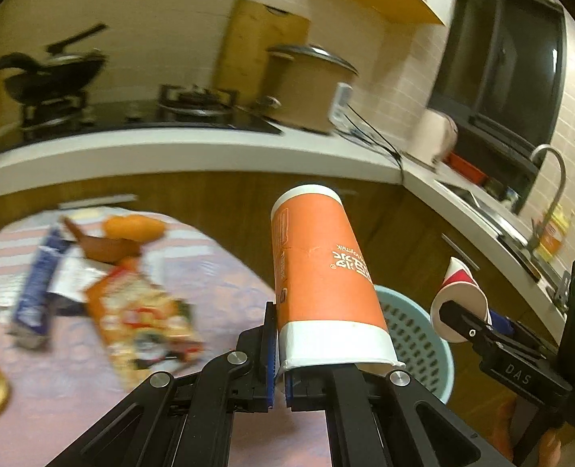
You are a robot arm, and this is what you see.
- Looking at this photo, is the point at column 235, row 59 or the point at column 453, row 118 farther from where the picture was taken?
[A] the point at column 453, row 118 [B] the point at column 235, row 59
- [A]
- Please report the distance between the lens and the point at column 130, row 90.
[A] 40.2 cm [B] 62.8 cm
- [B]
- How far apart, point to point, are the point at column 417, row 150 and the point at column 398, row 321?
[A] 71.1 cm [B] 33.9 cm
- [A]
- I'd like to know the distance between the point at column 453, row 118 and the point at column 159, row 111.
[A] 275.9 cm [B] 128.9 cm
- [B]
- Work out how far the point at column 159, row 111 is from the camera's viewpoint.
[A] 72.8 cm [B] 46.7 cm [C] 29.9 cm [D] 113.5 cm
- [B]
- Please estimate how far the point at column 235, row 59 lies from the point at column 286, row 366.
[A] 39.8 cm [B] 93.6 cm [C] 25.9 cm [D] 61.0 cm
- [B]
